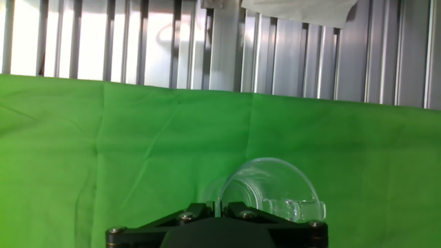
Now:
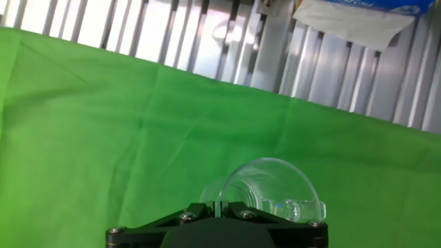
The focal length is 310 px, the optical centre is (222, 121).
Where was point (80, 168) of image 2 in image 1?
[39, 209]
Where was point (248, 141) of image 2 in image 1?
[216, 148]
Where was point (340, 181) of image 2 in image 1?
[320, 173]
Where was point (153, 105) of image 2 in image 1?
[106, 128]
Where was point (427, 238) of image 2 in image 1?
[420, 215]
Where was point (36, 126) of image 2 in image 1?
out of view
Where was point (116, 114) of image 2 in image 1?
[67, 144]
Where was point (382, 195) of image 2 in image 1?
[366, 180]
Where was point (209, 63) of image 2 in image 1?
[159, 71]
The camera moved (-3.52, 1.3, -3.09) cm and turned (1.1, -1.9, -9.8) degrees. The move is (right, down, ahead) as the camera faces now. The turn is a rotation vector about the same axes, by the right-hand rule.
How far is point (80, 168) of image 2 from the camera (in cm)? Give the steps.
Same point in image 1: (39, 209)
Lens distortion: small
With the camera's turn undone = (39, 209) rotated by (-1.1, 1.9, 9.8) degrees = (39, 182)
Disparity in x = 39 - 80 = -41 px
Pixels from centre = 39 - 222 = -183 px
Depth = (focal length * move right - pixels from centre * move ahead) / disparity = (310 * (-3.52) - (-183) * (-3.09)) / (-41) = (-1091.2 - 565.47) / (-41) = -1656.67 / (-41) = 40.4 cm
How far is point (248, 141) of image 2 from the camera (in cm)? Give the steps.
Same point in image 1: (216, 148)
Lens distortion: small
With the camera's turn undone = (216, 148) rotated by (-1.1, 1.9, 9.8) degrees = (221, 153)
Disparity in x = 221 - 248 = -27 px
Pixels from centre = 221 - 222 = -1 px
Depth = (focal length * move right - pixels from centre * move ahead) / disparity = (310 * (-3.52) - (-1) * (-3.09)) / (-27) = (-1091.2 - 3.09) / (-27) = -1094.29 / (-27) = 40.5 cm
